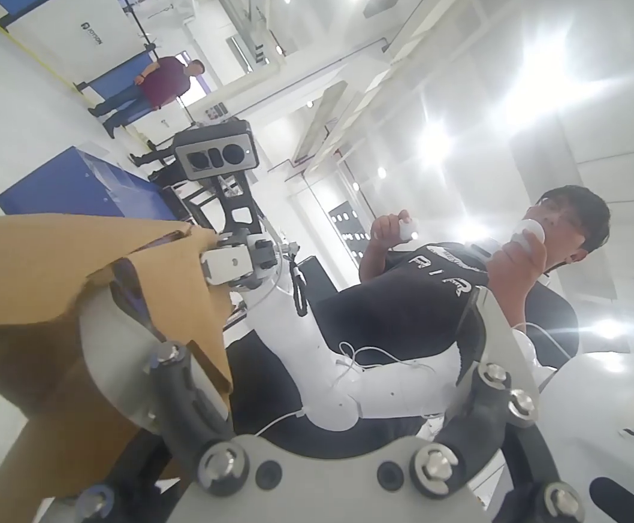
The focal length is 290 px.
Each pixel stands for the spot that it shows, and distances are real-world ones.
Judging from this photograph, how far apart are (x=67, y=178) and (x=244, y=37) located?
261.92 inches

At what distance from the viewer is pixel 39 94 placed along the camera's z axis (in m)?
2.547

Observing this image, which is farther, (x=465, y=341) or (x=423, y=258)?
(x=423, y=258)

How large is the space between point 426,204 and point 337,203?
7.912ft

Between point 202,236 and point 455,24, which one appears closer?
point 202,236

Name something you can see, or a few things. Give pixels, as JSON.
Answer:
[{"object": "carton", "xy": [50, 333]}]

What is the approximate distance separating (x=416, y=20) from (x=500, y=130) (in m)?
2.249

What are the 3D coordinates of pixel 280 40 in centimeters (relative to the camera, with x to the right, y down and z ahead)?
(-72.5, -432.2, 569.8)

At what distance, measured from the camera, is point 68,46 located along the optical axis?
3.063m

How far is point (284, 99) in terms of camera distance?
5.509m

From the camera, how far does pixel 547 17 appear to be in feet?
12.021

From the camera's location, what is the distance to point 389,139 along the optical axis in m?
6.489

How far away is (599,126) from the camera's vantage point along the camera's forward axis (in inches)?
148.32

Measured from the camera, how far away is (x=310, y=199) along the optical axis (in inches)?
304.03

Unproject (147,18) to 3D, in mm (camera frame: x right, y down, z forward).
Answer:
(-3013, -4318, 5099)

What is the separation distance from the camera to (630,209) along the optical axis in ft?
12.317

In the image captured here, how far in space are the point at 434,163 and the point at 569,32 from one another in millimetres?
2854

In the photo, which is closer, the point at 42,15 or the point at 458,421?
the point at 458,421
